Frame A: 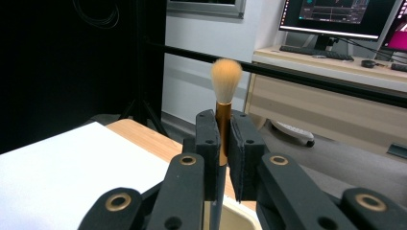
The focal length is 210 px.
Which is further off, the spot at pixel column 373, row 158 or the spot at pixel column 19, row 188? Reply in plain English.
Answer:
Given the spot at pixel column 373, row 158 and the spot at pixel column 19, row 188, the farther one from the lens is the spot at pixel column 373, row 158.
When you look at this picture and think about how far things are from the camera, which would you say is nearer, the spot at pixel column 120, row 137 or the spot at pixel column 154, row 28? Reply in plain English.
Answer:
Of the spot at pixel column 120, row 137 and the spot at pixel column 154, row 28, the shallower in depth is the spot at pixel column 120, row 137.
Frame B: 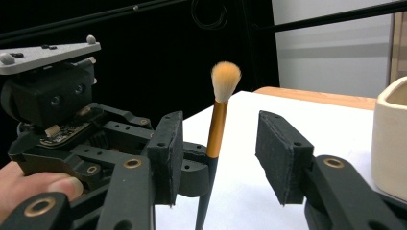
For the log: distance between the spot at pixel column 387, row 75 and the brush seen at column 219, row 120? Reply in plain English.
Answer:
The spot at pixel column 387, row 75 and the brush seen at column 219, row 120 sit about 5.0 feet from each other.
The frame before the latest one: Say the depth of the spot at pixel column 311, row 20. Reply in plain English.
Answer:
Along the camera's viewing axis, the spot at pixel column 311, row 20 is 4.6 feet out.
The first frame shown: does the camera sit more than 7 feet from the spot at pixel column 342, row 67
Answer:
No
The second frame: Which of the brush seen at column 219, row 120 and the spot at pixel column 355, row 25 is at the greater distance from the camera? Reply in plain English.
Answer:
Between the brush seen at column 219, row 120 and the spot at pixel column 355, row 25, the greater distance from the camera belongs to the spot at pixel column 355, row 25.
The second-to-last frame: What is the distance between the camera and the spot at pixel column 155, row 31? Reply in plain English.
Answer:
The spot at pixel column 155, row 31 has a depth from the camera of 4.6 feet.
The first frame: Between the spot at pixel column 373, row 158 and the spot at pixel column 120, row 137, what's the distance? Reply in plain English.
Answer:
A straight line from the spot at pixel column 373, row 158 to the spot at pixel column 120, row 137 would be 6.5 feet long.
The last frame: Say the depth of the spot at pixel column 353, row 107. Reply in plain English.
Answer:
The depth of the spot at pixel column 353, row 107 is 1.3 feet.
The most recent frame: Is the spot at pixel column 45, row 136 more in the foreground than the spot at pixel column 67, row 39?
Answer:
Yes
